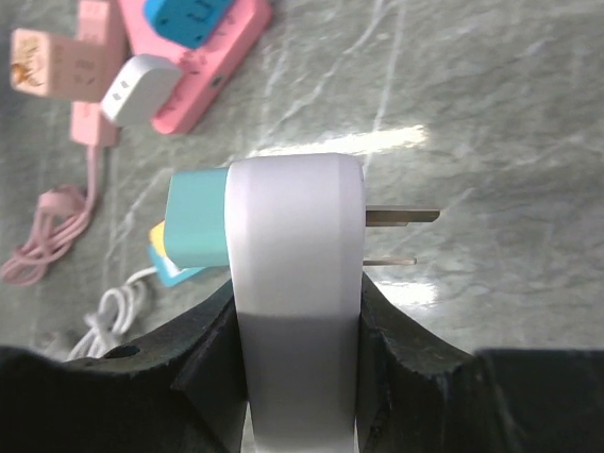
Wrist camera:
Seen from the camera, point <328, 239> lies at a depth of 97 mm.
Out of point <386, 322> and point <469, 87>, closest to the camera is point <386, 322>.
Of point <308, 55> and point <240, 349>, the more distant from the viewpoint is point <308, 55>.
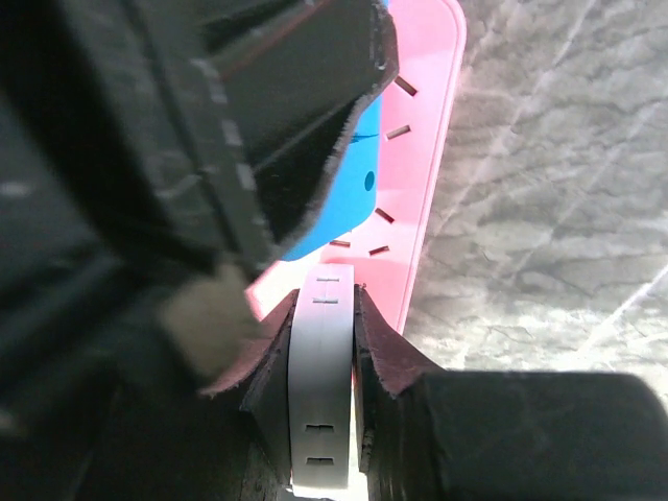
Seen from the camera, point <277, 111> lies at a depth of 60 mm.
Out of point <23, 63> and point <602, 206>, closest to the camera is point <23, 63>.
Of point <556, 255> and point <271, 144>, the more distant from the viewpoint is point <556, 255>.
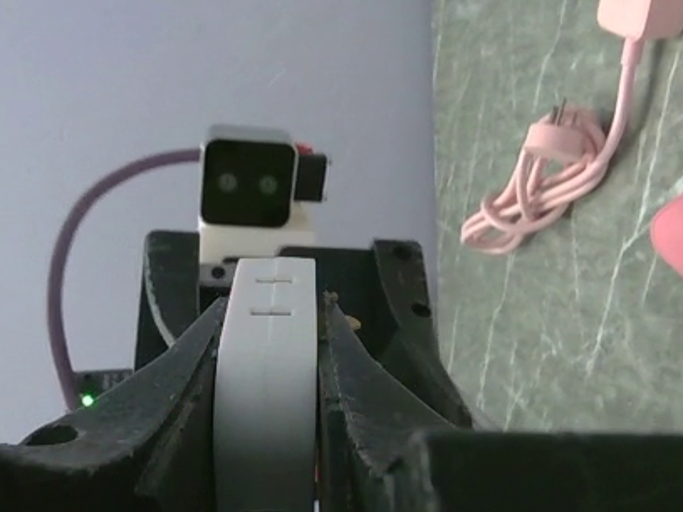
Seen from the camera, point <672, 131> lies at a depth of 378 mm.
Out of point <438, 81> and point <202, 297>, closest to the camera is point <202, 297>.
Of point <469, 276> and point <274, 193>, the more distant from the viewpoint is point <469, 276>.
